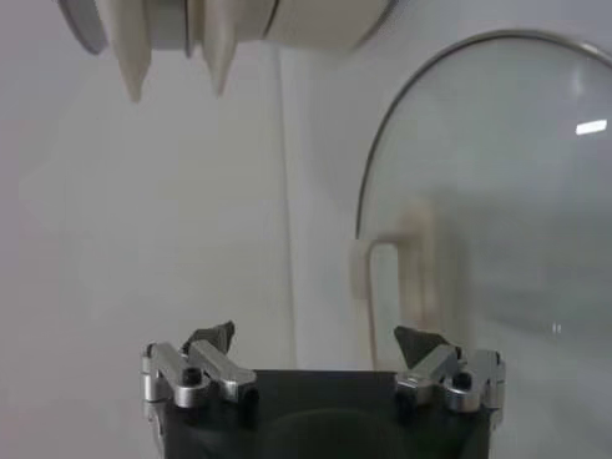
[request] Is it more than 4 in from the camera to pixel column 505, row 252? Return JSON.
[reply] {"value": true}
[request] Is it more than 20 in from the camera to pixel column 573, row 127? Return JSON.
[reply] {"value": false}
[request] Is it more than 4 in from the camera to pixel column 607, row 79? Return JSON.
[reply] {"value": true}
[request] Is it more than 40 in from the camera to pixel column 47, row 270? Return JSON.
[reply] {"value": false}
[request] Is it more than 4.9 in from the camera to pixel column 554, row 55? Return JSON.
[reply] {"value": true}
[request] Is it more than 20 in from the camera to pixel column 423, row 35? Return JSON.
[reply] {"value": false}
